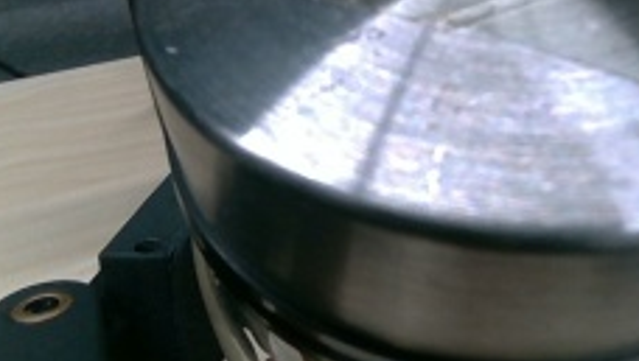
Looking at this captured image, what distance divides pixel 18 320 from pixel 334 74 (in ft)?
0.149

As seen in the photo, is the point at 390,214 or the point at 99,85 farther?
the point at 99,85

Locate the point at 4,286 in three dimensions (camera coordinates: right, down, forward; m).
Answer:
(-0.161, 0.054, 0.334)

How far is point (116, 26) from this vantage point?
157.7 centimetres

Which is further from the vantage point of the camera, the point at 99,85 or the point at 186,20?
the point at 99,85

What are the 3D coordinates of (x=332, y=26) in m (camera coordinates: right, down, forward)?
(0.001, -0.014, 0.055)

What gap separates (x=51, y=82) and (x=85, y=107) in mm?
39

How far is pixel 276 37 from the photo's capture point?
5.5cm

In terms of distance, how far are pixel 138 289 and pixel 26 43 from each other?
1.646m

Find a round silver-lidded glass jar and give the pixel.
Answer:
(511, 85)

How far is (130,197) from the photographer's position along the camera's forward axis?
1.232 ft

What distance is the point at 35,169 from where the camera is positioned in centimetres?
38.8

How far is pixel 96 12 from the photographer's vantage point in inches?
63.87

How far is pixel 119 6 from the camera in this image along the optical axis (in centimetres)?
164.3

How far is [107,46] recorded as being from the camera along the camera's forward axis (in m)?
1.522

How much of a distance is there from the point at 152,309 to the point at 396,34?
0.045m

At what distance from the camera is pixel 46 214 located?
14.41 inches
